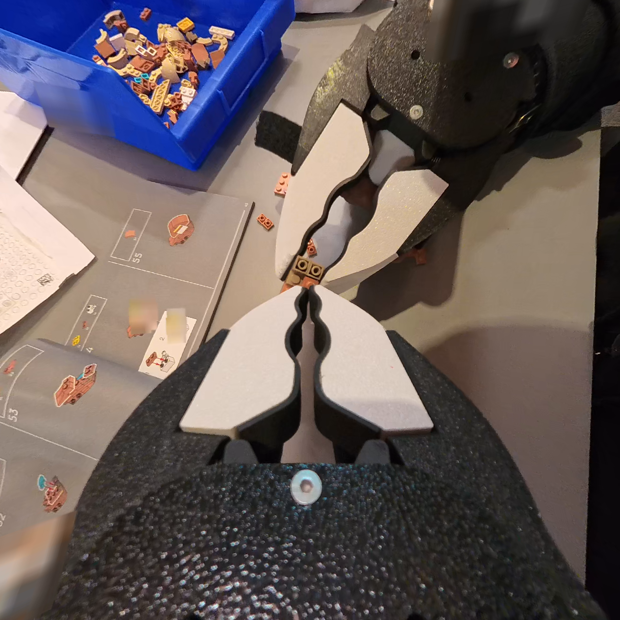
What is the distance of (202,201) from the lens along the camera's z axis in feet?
0.85

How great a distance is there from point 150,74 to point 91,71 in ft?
0.56

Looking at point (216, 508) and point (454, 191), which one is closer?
point (216, 508)

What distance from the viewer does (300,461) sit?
19.6 centimetres

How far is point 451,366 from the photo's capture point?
0.20 meters

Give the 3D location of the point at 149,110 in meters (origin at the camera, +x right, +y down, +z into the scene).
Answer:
(-0.119, -0.149, 0.193)

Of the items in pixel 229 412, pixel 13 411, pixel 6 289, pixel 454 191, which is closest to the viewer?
pixel 229 412

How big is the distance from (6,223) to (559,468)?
536 mm

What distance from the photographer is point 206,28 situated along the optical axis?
0.32m

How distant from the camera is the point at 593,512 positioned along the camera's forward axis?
0.567 feet

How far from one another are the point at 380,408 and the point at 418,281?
0.578 feet

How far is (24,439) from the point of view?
0.19 meters

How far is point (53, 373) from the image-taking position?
0.19 metres

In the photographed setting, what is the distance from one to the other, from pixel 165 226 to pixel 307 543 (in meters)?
0.28

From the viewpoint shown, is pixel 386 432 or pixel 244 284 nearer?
pixel 386 432

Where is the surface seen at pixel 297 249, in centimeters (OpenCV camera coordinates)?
(-0.7, -3.3, 14.2)

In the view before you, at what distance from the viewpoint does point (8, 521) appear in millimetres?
201

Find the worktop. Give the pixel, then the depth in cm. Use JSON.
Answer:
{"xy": [503, 335], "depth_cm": 20.3}
